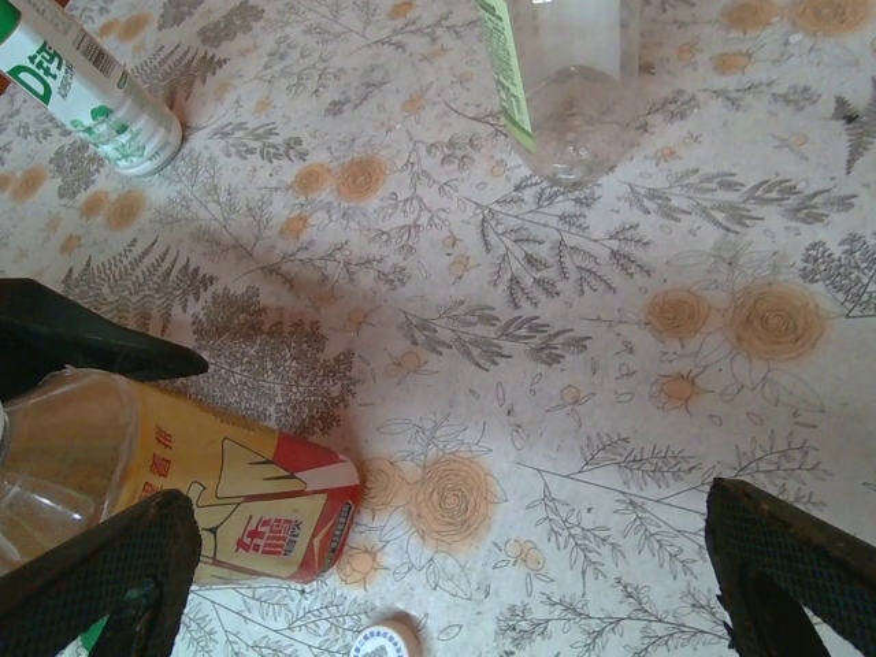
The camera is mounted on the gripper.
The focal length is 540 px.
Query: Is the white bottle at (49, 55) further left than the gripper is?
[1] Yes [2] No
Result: [1] Yes
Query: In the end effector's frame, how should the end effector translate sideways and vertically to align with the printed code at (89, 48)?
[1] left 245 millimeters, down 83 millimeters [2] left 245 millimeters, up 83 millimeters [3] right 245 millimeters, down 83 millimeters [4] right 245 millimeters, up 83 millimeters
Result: [2] left 245 millimeters, up 83 millimeters
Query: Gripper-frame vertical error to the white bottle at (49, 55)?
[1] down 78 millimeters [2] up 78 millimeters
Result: [2] up 78 millimeters
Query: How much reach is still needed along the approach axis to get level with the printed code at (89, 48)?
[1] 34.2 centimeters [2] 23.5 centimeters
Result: [1] 34.2 centimeters
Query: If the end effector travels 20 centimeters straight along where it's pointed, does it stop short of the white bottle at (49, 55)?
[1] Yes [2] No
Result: [1] Yes
